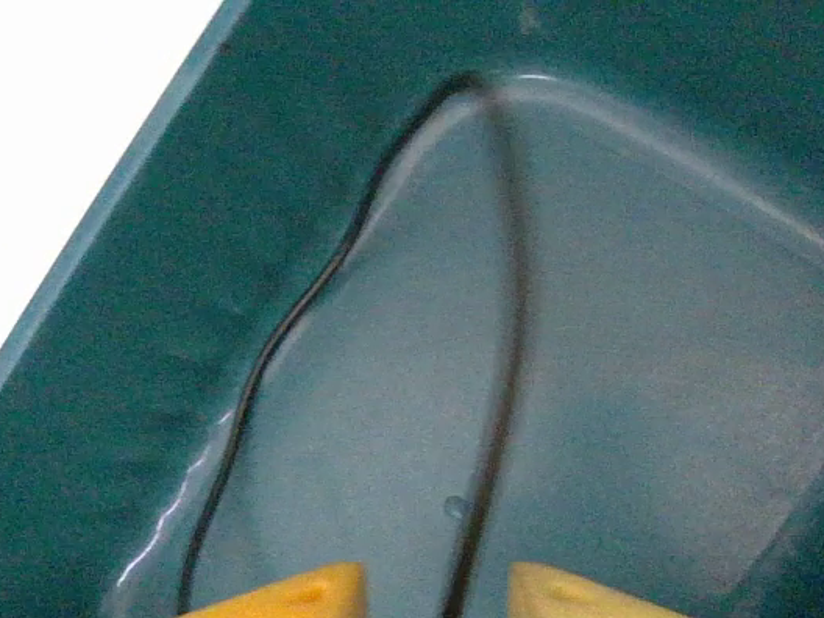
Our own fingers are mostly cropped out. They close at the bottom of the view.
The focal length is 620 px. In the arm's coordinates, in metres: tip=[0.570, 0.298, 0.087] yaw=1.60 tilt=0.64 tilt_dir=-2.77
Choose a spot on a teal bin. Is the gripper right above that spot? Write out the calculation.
Teal bin: pixel (74, 312)
Where the gripper would land: (495, 540)
Error right in the picture ≈ -0.074 m
Error up in the picture ≈ 0.049 m
Picture right, in the arm's axes = (cos(yaw), sin(yaw)) = (cos(1.60), sin(1.60)) = (-0.029, 1.000)
Picture up, in the arm's axes = (-sin(yaw), cos(yaw)) = (-1.000, -0.029)
Move = error right × picture right + error up × picture up = -0.074 × (-0.029, 1.000) + 0.049 × (-1.000, -0.029) = (-0.047, -0.075) m
Goal = tip + move = (0.570, 0.298) + (-0.047, -0.075) = (0.523, 0.223) m
Length of the move = √((-0.047)² + (-0.075)²) = 0.089 m
Lined up (within 0.02 m)? 0.089 ≥ 0.02, so no
